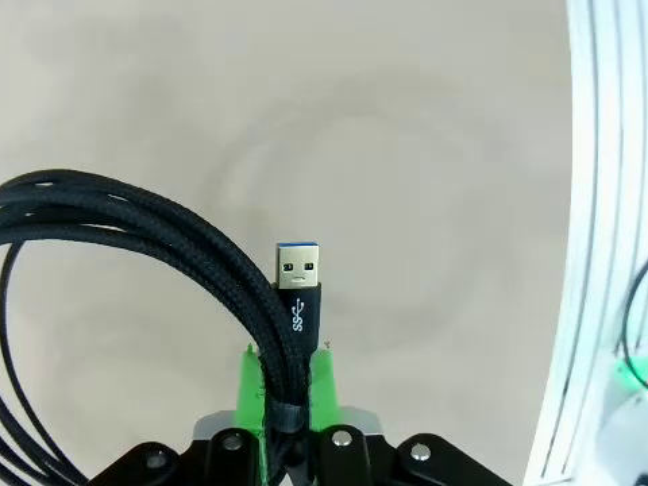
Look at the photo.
(1) Let me know the depth of the USB plug at (x=300, y=278). Measure in inches.
Solution: 5.3
(2) the spot at (x=280, y=382) further from lens than the spot at (x=259, y=168)
Reply YES or NO.
Solution: NO
(3) Length of the straight line joining the spot at (x=280, y=382) and the USB plug at (x=300, y=278) in inches?
Solution: 1.2
(4) Tell me the distance between the camera and the spot at (x=56, y=166). Measure in inches.
Solution: 10.1
(5) Work out whether the spot at (x=617, y=168) or the spot at (x=443, y=304) is the more distant one.
Solution: spot at (x=617, y=168)
(6) I want to know how far the spot at (x=60, y=247) is from the camera. Measure in inches.
Solution: 10.7
(7) Find the distance between the spot at (x=60, y=247) and the spot at (x=259, y=168). Measure in inches.
Solution: 5.4
